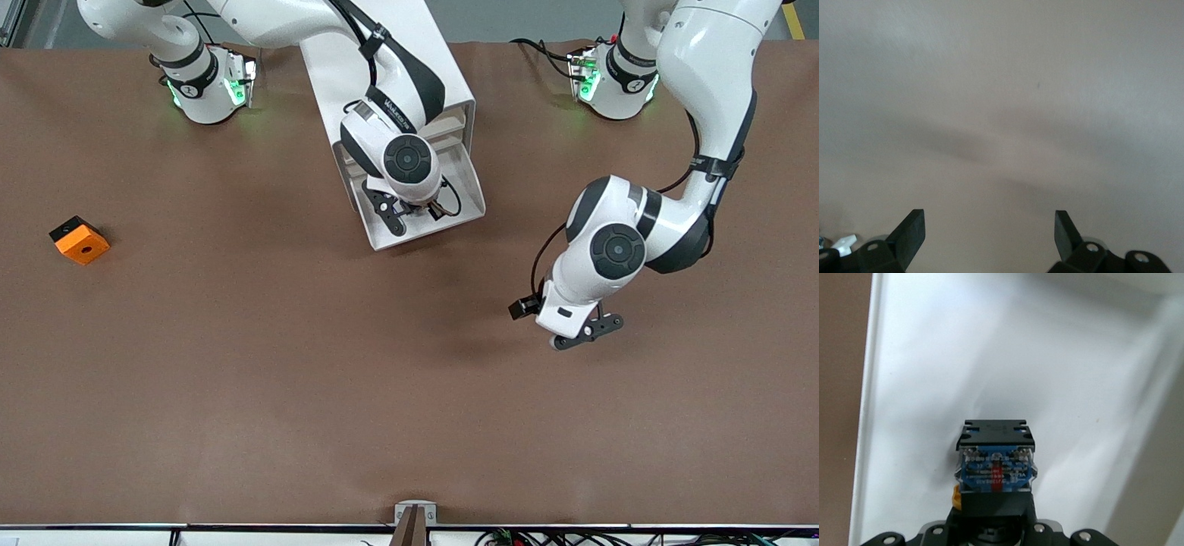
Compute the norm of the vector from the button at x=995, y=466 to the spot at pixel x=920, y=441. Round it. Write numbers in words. eight centimetres
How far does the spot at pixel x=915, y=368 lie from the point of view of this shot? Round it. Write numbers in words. sixteen centimetres
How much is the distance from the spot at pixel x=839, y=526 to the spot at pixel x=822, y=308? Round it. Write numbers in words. nineteen centimetres
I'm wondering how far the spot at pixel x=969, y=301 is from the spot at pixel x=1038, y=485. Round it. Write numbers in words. thirteen centimetres
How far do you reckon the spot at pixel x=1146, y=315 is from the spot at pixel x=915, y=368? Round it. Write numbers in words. fifteen centimetres
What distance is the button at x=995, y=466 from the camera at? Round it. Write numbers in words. twelve centimetres
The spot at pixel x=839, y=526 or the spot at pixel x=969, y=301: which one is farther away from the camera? the spot at pixel x=839, y=526
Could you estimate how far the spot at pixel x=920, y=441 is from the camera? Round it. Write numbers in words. eighteen centimetres
